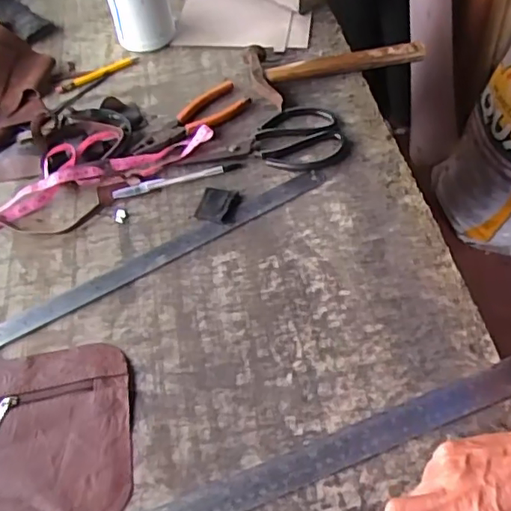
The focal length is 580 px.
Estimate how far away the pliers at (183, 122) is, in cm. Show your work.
Edge pixels: (131, 152), (234, 91)
Physical span across the line of sight ≈ 15.2 cm
Span in the image = √((234 − 131)² + (152 − 91)²) = 120 px
Distance from the camera = focal length × physical span ÷ span in the image = 580 × 15.2 ÷ 120 = 73.5 cm
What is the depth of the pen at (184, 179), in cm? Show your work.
Edge pixels: (111, 196), (239, 162)
Physical span across the line of sight ≈ 15.4 cm
Span in the image = √((239 − 111)² + (196 − 162)²) = 132 px
Distance from the camera = focal length × physical span ÷ span in the image = 580 × 15.4 ÷ 132 = 67.7 cm
